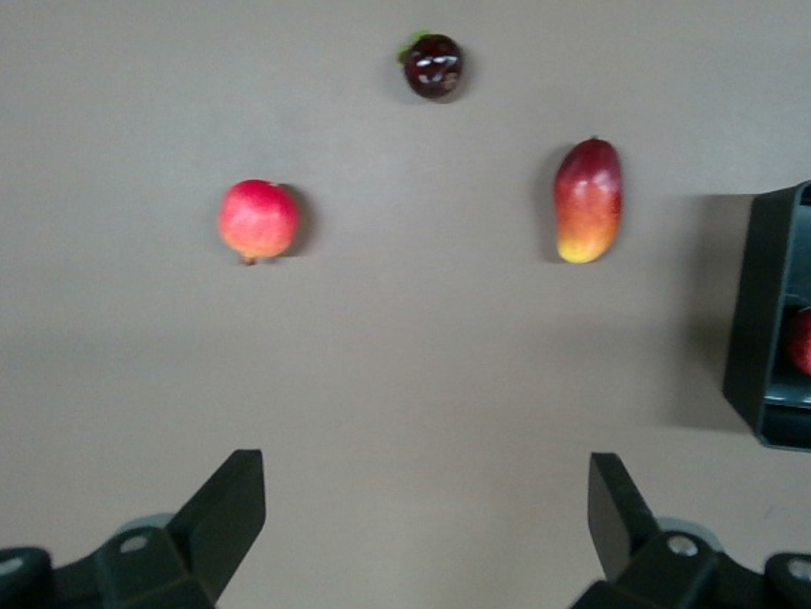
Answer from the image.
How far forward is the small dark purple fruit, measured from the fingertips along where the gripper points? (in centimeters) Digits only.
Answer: 38.4
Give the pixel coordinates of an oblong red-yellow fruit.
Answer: [587, 200]
